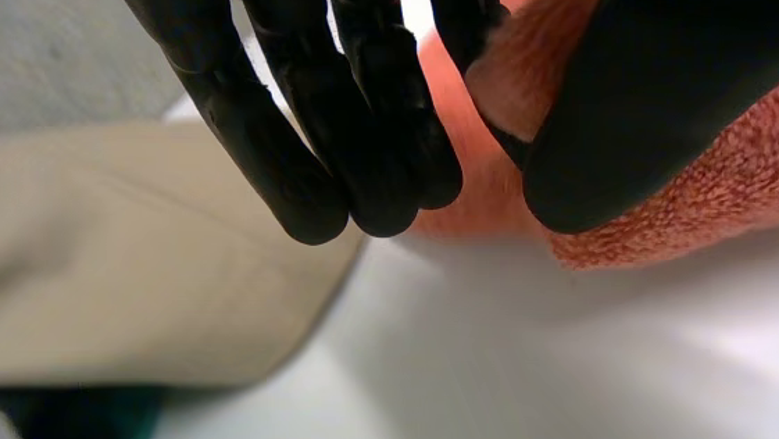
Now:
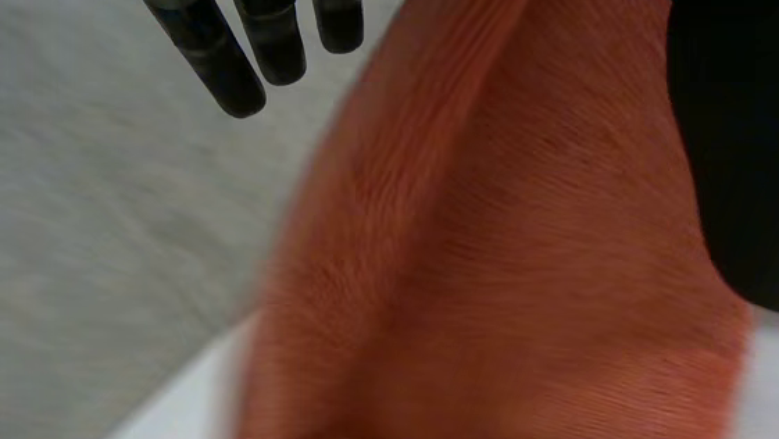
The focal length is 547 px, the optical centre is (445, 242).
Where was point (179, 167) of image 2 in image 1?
out of view
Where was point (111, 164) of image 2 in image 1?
out of view
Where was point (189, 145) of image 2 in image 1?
out of view
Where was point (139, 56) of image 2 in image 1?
out of view
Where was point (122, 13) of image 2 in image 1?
out of view
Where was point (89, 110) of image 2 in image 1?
out of view
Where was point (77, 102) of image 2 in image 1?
out of view
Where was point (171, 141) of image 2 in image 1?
out of view
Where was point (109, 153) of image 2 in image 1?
out of view
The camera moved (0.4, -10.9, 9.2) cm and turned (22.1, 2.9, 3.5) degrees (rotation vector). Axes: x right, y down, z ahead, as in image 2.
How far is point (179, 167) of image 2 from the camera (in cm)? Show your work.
Same point in image 1: out of view, so can't triangulate
Depth ~ 51.8 cm
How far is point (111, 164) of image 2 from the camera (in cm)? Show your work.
Same point in image 1: out of view, so can't triangulate
Depth ~ 48.0 cm
